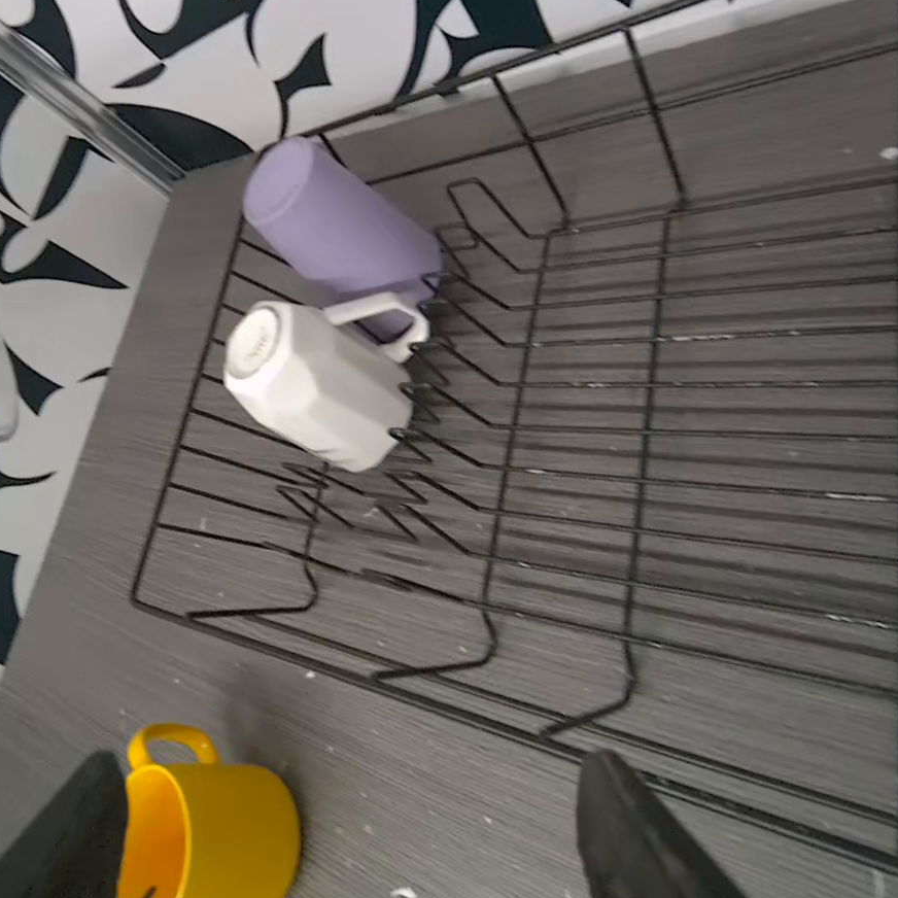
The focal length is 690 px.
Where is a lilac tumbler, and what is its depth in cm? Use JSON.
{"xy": [326, 220], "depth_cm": 41.7}
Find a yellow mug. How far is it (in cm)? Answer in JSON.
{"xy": [216, 830], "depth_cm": 37.2}
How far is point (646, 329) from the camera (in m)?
0.412
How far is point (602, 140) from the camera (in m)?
0.486
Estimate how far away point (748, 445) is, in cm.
35.7
